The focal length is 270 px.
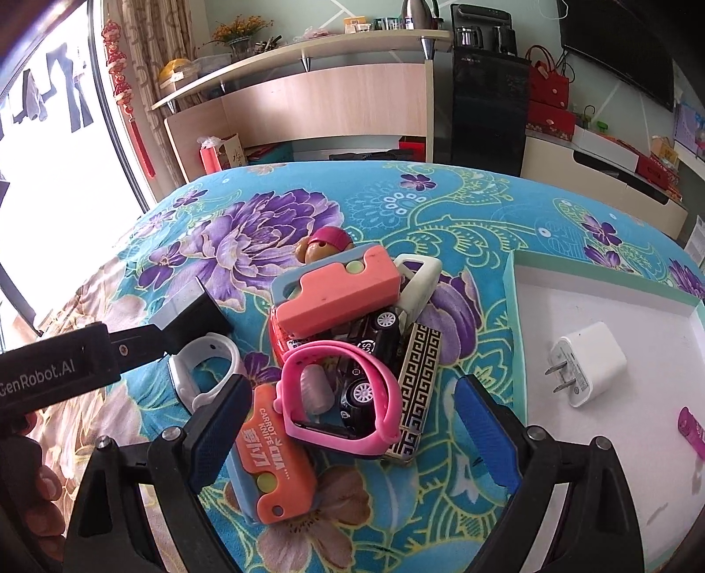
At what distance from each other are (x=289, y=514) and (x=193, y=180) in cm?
155.6

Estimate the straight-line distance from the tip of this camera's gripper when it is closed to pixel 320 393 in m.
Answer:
0.021

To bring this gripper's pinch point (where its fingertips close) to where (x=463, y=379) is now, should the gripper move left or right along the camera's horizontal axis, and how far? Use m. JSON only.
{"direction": "right", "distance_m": 0.045}

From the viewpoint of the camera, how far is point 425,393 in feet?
0.421

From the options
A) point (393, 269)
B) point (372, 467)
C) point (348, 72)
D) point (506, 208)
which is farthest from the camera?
point (348, 72)

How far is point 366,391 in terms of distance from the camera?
11.5 cm

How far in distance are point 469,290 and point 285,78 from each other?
4.926 feet

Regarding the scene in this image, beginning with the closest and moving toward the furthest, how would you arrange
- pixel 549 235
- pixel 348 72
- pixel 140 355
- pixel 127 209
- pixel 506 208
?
pixel 140 355 → pixel 549 235 → pixel 506 208 → pixel 348 72 → pixel 127 209

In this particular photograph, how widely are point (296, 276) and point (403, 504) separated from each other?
0.135 m

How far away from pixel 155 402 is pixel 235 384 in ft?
0.365

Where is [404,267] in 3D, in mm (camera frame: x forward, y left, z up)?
(180, -36, 24)

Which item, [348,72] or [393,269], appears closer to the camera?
[393,269]

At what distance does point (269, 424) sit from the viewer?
0.117 m

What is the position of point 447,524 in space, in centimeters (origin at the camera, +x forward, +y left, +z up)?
(9.0, -4.6, -10.5)

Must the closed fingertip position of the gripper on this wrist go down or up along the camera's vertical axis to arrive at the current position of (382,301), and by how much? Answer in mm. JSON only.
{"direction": "up", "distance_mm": 38}

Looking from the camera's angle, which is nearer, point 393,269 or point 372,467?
point 372,467

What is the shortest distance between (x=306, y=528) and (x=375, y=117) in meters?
1.469

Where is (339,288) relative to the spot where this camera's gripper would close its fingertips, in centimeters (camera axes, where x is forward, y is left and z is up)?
(1.2, 0.7, 4.4)

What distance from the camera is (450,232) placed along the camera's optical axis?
0.232 m

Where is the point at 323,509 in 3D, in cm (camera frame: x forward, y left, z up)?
(10.4, 1.4, -10.1)

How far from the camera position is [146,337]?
0.340 feet

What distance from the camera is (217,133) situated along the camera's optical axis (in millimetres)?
1205

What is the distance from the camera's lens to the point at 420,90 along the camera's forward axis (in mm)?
948

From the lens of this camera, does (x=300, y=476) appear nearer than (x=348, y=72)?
Yes

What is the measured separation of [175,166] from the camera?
109.9 cm

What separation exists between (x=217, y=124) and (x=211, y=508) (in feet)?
5.730

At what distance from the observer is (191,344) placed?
0.511ft
